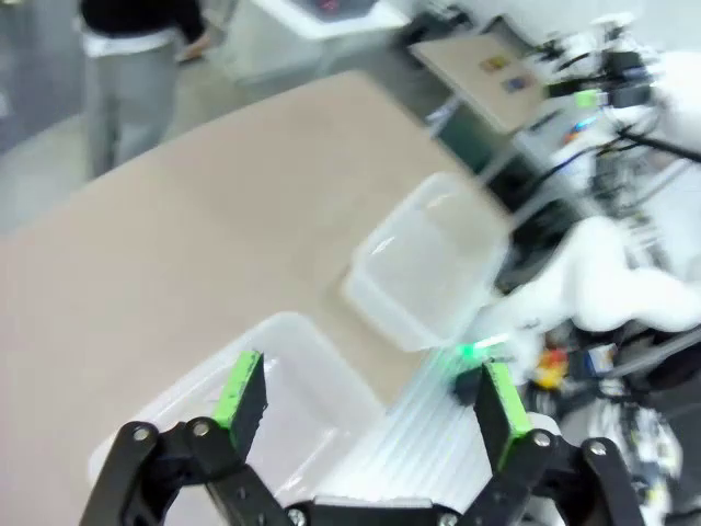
What's the range from the camera to the point at (303, 372)?
Answer: 0.6 metres
Compared to the point at (44, 444), how much farther from the lens is the point at (420, 34)?
Answer: 2.6 metres
distance camera the point at (308, 267)
Answer: 0.7 metres
